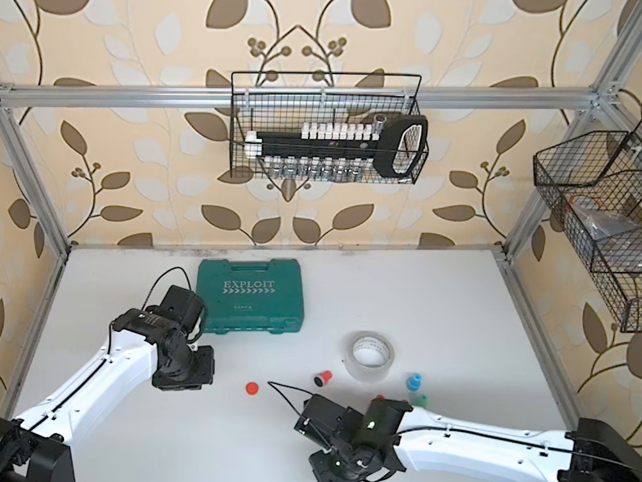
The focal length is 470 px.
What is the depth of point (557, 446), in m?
0.46
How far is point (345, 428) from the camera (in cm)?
64.0
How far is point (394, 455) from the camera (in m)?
0.57
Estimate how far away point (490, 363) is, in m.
1.02
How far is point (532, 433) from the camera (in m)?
0.49
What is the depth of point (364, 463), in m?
0.58
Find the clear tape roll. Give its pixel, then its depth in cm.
(370, 356), 101.6 cm
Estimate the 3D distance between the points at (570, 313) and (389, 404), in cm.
66.4
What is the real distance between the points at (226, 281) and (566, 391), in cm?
78.1
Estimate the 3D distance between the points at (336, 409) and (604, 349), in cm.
65.8
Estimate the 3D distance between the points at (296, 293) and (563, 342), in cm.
62.4
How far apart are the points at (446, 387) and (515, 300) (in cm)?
34.4
